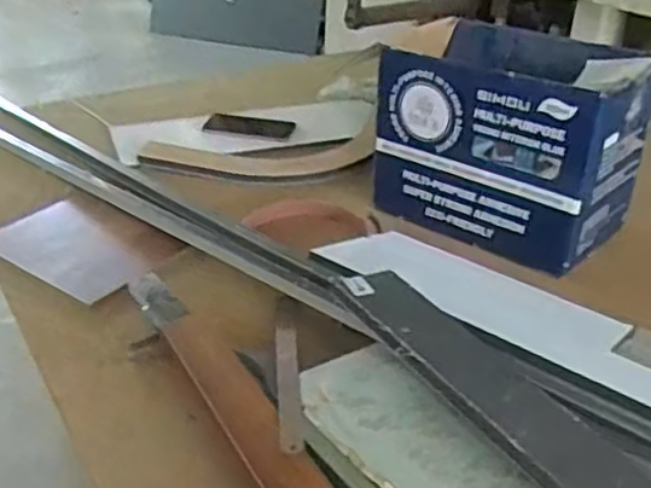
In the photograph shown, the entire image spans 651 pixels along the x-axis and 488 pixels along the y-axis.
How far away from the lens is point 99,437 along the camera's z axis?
2.291 feet

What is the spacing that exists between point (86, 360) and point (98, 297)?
0.319 ft

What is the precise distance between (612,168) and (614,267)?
0.125 meters

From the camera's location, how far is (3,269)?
3.069ft

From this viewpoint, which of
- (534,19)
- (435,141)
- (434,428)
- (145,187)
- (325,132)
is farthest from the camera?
(534,19)

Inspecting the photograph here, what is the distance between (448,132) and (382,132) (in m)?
0.108

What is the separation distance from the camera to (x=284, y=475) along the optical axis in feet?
2.002

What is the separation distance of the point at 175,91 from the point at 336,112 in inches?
14.89

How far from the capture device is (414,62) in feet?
3.242

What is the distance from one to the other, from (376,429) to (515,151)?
17.41 inches

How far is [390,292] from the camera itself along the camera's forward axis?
2.574 feet

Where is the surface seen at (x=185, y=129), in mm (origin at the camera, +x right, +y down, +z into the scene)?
(-254, -207, 1355)

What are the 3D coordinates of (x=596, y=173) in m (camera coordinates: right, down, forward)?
(0.319, -0.083, 0.905)

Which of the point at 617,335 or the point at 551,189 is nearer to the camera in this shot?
the point at 617,335

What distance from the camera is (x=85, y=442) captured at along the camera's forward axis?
2.293 feet

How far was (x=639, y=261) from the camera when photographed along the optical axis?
977 mm

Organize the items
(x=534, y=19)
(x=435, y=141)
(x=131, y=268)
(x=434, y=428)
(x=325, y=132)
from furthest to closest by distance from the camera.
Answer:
1. (x=534, y=19)
2. (x=325, y=132)
3. (x=435, y=141)
4. (x=131, y=268)
5. (x=434, y=428)

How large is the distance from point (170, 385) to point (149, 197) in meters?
0.405

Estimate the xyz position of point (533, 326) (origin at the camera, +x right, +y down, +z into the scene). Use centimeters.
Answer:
(21.8, 8.7, 80.2)

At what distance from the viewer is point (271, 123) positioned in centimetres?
138.8

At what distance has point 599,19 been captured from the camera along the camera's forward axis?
1.573 m

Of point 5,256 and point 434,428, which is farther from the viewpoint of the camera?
point 5,256

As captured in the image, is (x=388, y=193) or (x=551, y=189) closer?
(x=551, y=189)
